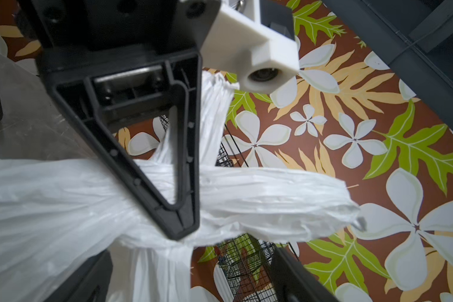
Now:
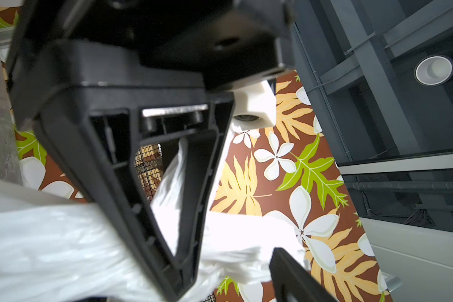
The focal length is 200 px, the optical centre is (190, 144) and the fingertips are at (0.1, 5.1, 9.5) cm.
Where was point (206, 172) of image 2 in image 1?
[184, 124]
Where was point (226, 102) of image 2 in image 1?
[187, 59]
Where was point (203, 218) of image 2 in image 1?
[196, 169]
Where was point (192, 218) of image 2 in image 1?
[181, 167]
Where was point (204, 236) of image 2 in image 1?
[203, 187]
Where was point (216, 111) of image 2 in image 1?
[175, 69]
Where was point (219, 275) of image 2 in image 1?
[231, 227]
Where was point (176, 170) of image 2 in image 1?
[167, 134]
